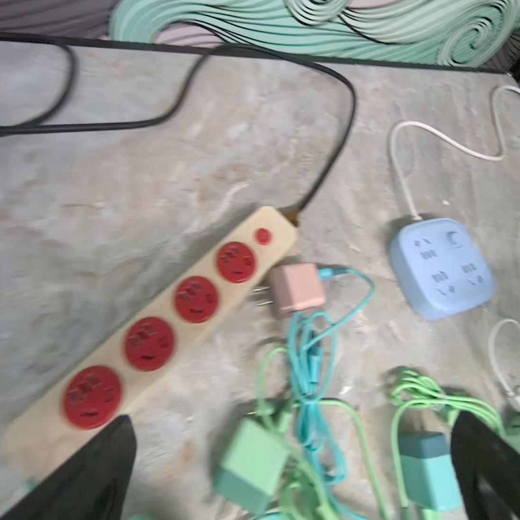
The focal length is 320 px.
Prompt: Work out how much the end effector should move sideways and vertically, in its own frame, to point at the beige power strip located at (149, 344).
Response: left 10.6 cm, then down 8.0 cm

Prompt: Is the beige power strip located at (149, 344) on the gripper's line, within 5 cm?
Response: no

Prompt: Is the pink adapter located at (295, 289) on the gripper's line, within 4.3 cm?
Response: no

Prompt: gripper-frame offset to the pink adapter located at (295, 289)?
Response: right 0.2 cm, then down 7.5 cm, then forward 17.3 cm

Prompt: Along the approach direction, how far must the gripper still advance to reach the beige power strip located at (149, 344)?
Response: approximately 11.5 cm

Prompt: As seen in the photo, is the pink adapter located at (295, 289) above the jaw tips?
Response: yes

